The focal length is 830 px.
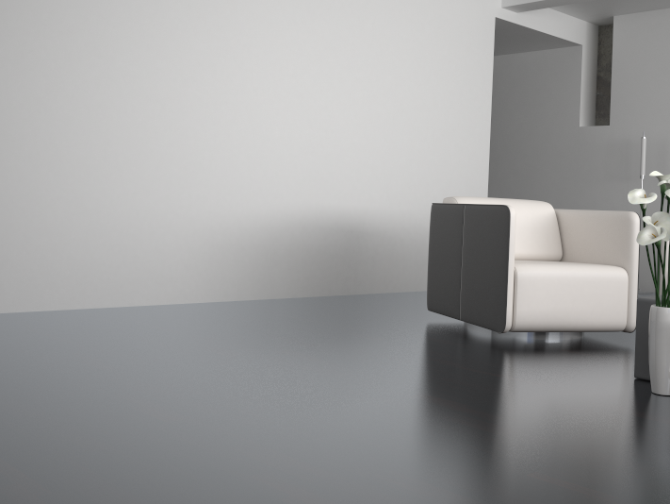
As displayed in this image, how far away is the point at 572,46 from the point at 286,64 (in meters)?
3.70

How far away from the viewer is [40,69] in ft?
13.8

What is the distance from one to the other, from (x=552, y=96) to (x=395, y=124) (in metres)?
2.65

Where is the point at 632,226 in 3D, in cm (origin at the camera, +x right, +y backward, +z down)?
(150, -417, -13)

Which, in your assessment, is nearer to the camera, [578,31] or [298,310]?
[298,310]

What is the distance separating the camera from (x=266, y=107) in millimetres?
5229

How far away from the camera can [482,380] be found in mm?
3099

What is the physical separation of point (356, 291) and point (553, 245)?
1.66 metres

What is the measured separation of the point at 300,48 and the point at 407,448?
12.2ft

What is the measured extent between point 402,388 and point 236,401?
24.3 inches

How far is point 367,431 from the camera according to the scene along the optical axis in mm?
2327

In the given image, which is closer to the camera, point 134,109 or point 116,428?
point 116,428

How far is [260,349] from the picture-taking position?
3.52m

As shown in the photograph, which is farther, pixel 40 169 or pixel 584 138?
pixel 584 138

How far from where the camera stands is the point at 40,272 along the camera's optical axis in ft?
14.1

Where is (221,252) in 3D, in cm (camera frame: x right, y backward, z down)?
(-69, -508, 0)

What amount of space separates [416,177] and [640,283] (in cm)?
253

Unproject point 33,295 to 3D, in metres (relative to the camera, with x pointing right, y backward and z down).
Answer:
(-1.55, -4.30, 0.22)

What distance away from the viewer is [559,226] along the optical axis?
4.75 m

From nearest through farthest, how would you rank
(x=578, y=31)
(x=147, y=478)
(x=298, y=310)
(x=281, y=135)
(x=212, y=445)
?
(x=147, y=478)
(x=212, y=445)
(x=298, y=310)
(x=281, y=135)
(x=578, y=31)

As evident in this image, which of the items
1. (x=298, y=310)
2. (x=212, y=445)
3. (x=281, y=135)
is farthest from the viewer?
(x=281, y=135)

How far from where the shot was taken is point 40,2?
418 centimetres

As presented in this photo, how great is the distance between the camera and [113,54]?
448 cm
